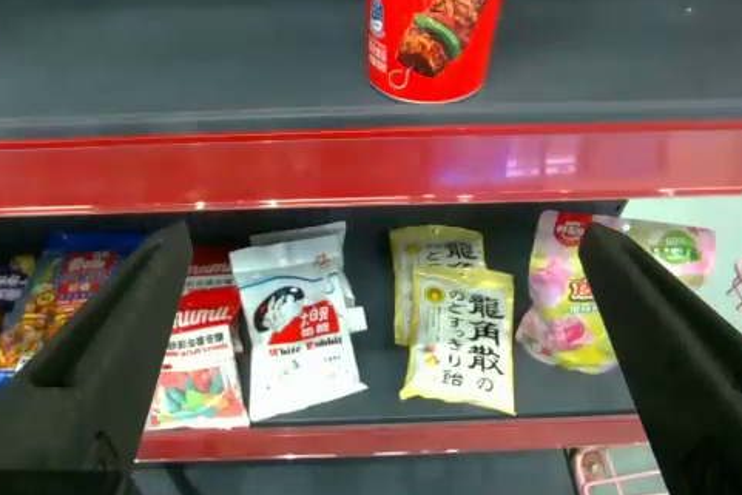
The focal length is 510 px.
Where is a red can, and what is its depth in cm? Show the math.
Position in the image: (432, 16)
Edges: (367, 41), (491, 41)
Span in the image = 491 - 367 = 124 px
Physical span ~ 6.1 cm
Depth = focal length * physical span / span in the image = 510 * 6.1 / 124 = 25.1 cm
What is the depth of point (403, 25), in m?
0.237
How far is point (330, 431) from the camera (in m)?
0.587
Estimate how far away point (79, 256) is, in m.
0.700
